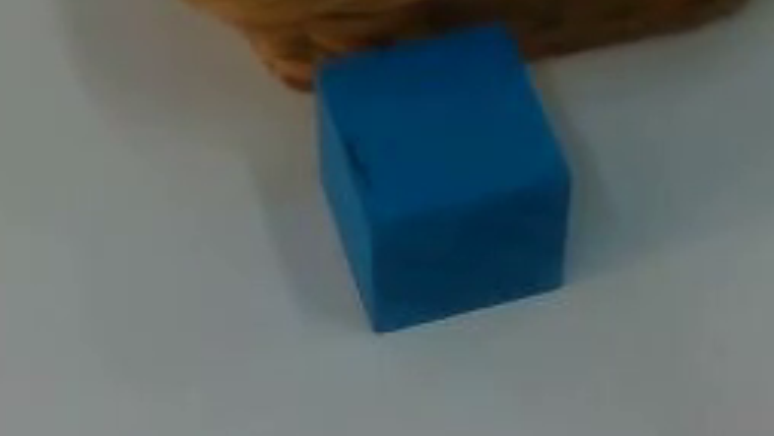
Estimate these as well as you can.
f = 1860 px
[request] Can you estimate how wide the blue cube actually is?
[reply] For the blue cube, the width is 59 millimetres.
